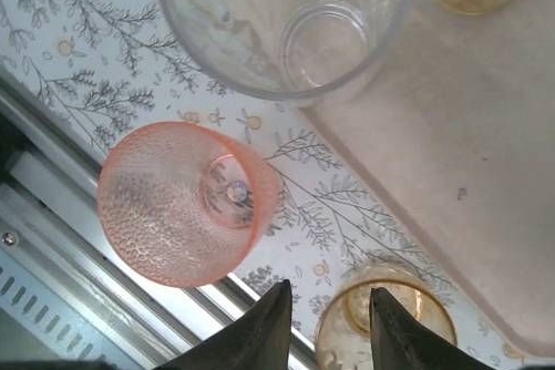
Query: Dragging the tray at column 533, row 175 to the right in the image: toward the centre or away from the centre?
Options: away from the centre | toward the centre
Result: away from the centre
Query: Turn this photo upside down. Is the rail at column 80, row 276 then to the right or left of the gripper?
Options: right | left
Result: right
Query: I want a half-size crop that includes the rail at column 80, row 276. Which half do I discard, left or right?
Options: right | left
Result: right
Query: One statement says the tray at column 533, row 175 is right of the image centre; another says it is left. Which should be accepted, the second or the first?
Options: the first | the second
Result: the first
